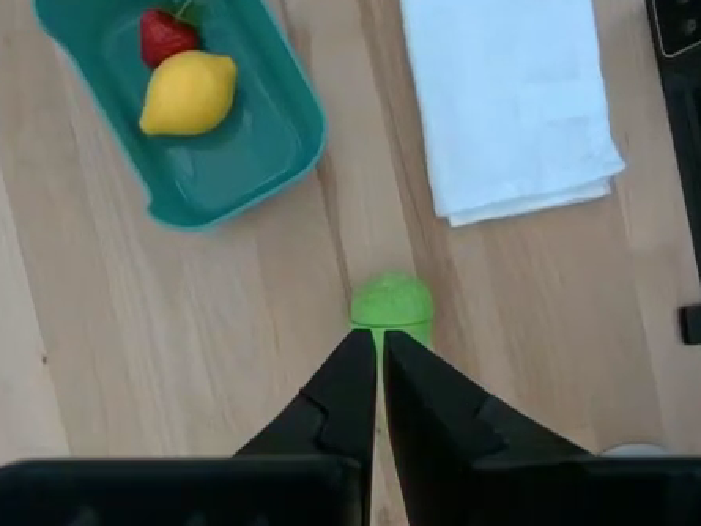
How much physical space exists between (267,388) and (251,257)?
8.1 cm

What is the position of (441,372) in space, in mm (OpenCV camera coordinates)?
(15, 18, 85)

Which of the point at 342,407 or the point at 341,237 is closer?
the point at 342,407

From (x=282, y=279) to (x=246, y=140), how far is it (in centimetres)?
8.7

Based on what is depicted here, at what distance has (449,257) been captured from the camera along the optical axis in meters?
0.32

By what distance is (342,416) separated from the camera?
0.224 ft

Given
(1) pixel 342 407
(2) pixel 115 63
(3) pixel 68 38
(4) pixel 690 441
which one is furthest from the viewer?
(4) pixel 690 441

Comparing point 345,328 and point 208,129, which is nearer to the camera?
point 208,129

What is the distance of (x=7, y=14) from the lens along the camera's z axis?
0.983 ft

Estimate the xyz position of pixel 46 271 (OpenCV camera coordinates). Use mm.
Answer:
(-184, 5, 302)

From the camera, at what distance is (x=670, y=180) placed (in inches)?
13.13

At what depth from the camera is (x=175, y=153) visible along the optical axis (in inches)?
11.99

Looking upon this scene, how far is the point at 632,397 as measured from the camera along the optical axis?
1.098ft

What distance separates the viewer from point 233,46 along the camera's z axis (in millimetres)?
304

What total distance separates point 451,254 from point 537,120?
96 mm

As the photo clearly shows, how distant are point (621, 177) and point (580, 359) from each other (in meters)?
0.12

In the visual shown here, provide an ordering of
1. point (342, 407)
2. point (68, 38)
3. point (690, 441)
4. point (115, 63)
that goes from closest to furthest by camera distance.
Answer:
point (342, 407) → point (68, 38) → point (115, 63) → point (690, 441)

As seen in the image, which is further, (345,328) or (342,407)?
(345,328)

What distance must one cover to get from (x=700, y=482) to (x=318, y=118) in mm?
241

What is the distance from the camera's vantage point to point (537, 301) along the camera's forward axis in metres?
0.33

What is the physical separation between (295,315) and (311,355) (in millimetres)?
26

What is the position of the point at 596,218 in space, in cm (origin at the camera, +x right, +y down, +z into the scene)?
(15.8, -2.9, 33.1)

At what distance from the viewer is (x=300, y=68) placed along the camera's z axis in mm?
252
